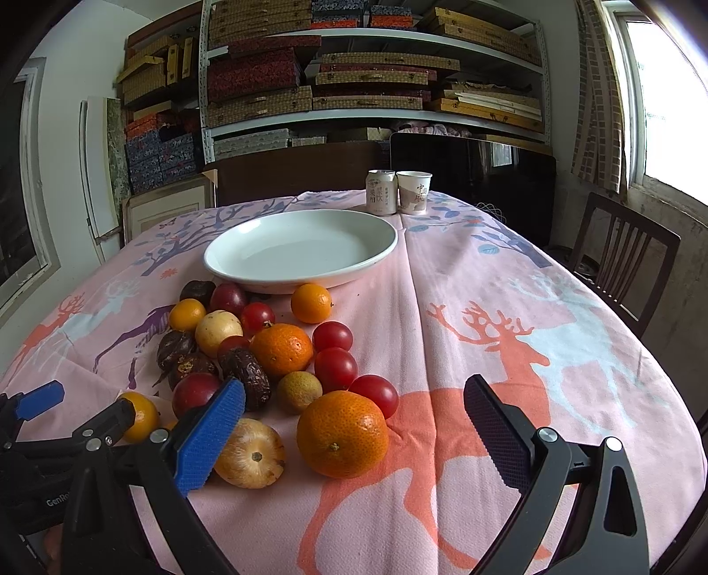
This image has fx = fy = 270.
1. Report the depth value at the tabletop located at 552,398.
Somewhere near 15.4 cm.
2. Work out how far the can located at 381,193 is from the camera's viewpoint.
I'd say 50.6 cm.
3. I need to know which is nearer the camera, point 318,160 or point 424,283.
It's point 424,283.
